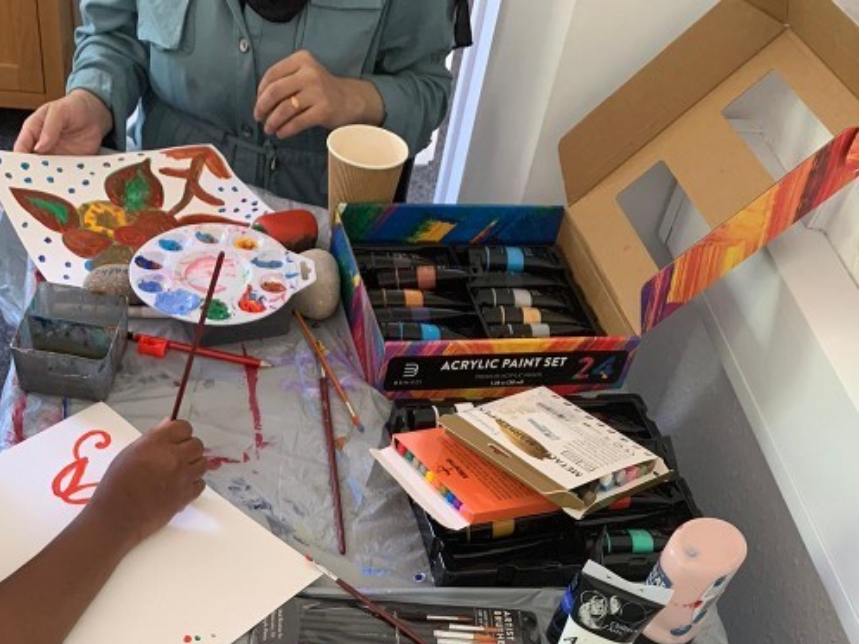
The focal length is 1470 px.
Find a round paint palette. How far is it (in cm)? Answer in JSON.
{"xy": [237, 278], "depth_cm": 141.7}
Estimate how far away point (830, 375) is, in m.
1.325
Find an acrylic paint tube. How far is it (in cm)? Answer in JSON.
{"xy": [593, 643], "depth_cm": 105.6}
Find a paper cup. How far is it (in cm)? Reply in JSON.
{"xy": [363, 164], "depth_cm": 149.0}
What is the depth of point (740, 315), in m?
1.501
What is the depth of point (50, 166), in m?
1.543
